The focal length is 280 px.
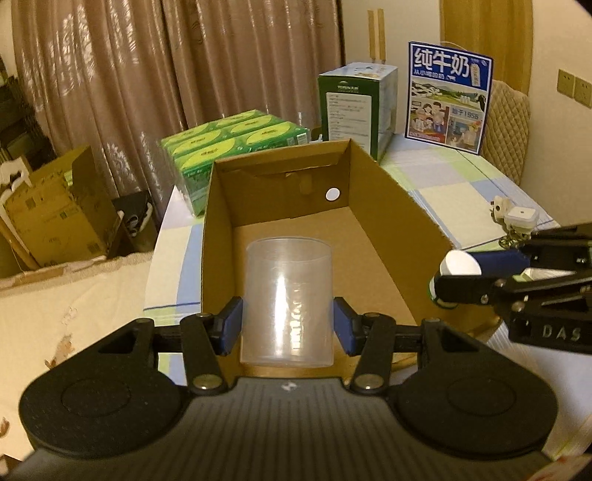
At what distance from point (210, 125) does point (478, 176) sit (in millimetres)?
655

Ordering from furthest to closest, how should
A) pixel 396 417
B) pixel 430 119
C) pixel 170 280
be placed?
pixel 430 119, pixel 170 280, pixel 396 417

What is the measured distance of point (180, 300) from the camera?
0.357m

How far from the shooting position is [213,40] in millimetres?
1089

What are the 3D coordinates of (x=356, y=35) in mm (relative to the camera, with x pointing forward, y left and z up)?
(1009, -314, 924)

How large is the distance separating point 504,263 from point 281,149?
0.322 metres

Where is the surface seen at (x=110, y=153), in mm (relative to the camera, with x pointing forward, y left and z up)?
(1330, 1052, 479)

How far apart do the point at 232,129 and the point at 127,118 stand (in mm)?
1127

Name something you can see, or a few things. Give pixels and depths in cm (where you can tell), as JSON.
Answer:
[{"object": "checked tablecloth", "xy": [477, 192], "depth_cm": 48.4}, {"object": "open cardboard box", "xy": [370, 178], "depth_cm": 36.0}, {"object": "white tag", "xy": [514, 222], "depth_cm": 35.8}, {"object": "green tissue pack", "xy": [233, 144], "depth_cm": 49.7}, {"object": "clear plastic cup", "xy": [287, 300]}, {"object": "blue milk carton", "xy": [448, 96], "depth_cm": 55.9}]

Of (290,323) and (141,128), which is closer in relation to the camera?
(290,323)

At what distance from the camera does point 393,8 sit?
68.0cm

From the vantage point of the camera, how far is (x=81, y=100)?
1076 millimetres

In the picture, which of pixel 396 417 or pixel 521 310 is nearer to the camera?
pixel 396 417

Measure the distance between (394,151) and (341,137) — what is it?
176 mm

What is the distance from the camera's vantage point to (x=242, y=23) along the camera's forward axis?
1.071 metres

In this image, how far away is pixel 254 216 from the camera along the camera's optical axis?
453mm

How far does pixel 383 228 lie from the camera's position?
0.354 m

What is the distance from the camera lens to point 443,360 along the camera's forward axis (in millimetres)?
62
